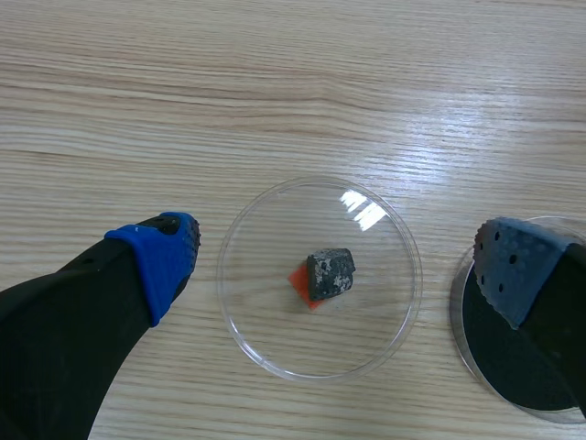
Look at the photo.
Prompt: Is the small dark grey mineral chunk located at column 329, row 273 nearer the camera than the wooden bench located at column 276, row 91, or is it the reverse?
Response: The small dark grey mineral chunk.

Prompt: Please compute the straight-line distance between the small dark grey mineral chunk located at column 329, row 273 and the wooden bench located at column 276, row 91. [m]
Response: 0.104m.

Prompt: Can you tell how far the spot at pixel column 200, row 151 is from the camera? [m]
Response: 0.187m.

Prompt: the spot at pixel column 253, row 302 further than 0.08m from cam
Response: Yes.

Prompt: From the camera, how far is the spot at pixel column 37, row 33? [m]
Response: 0.197m.

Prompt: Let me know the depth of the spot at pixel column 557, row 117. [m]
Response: 0.198m.

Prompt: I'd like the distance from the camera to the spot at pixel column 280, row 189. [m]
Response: 0.184m.

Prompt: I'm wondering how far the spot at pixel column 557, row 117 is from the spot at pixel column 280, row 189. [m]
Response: 0.159m.

